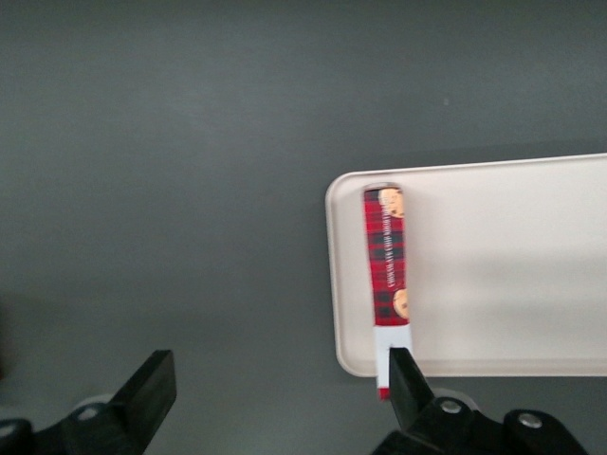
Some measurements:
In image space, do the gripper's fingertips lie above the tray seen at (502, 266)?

no

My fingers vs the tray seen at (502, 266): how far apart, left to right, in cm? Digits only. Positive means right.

+24.1

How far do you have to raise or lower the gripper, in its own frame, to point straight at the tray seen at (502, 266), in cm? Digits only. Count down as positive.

+3.1

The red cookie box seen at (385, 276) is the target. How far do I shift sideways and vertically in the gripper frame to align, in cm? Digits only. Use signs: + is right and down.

[+9.4, +2.8]

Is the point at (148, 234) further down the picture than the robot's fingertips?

no

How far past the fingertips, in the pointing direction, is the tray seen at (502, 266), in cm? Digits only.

25.9

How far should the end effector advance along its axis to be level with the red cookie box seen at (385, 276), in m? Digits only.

0.210

